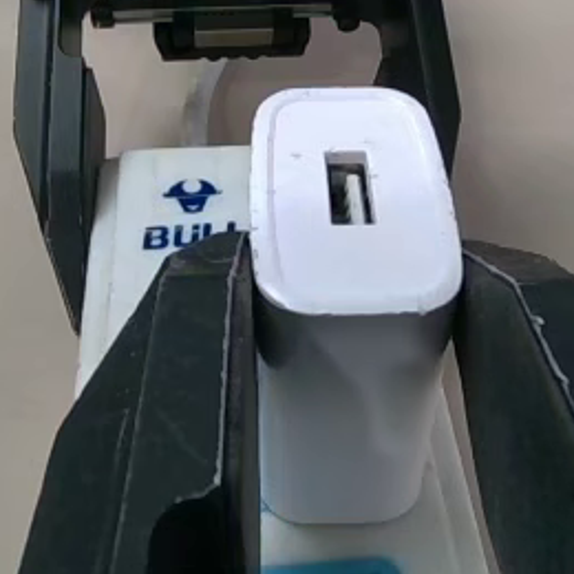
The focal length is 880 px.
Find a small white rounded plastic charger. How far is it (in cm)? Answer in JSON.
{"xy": [349, 288], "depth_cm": 8.9}
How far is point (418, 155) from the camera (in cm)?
10.3
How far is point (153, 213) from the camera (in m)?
0.152
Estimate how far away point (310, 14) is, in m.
0.190
